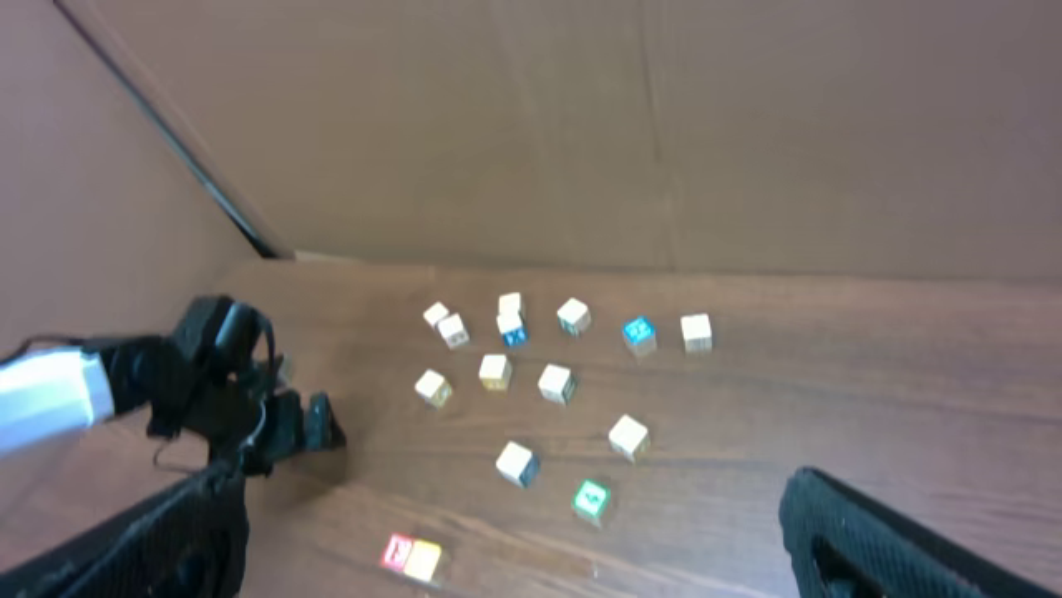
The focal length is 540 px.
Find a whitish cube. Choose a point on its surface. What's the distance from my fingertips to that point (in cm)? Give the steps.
Where the fingertips would meet: at (524, 494), depth: about 9.5 cm
Whitish cube: at (518, 462), depth: about 57.1 cm
Ahead = object depth - fingertip depth = 57.1 - 9.5 = 47.6 cm
Right of the fingertips: about -0.8 cm
Down from the fingertips: about 14.1 cm
Total distance = sqrt(ahead^2 + right^2 + down^2) = sqrt(47.6^2 + (-0.8)^2 + 14.1^2) = 49.7 cm
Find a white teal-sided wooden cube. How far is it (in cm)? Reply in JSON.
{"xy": [573, 314], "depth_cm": 68.6}
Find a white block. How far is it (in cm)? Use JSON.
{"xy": [628, 437], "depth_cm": 55.2}
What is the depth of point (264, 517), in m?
0.65
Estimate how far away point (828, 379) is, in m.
0.56
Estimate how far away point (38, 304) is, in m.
0.84
